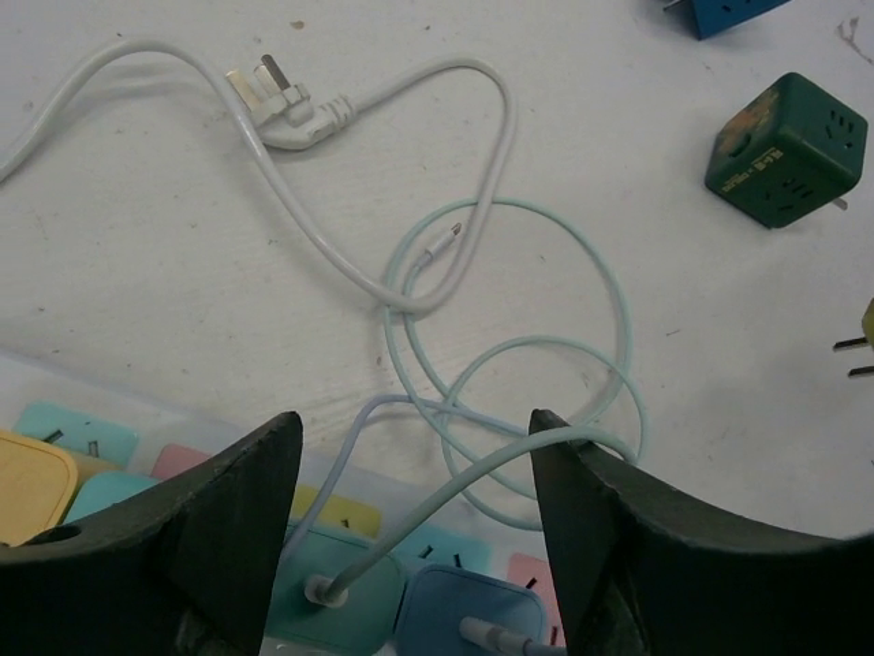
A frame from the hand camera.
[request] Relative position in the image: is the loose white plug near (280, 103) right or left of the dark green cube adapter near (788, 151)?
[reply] left
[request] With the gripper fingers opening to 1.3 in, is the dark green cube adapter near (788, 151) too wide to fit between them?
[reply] yes
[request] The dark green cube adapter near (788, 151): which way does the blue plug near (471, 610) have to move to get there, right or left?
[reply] right
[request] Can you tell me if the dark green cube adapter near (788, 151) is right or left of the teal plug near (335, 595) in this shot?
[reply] right
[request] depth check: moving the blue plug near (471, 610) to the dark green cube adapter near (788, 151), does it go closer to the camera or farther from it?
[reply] farther
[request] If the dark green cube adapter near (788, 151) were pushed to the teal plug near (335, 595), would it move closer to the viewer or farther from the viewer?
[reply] closer
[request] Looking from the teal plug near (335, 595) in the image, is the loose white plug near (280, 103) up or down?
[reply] up
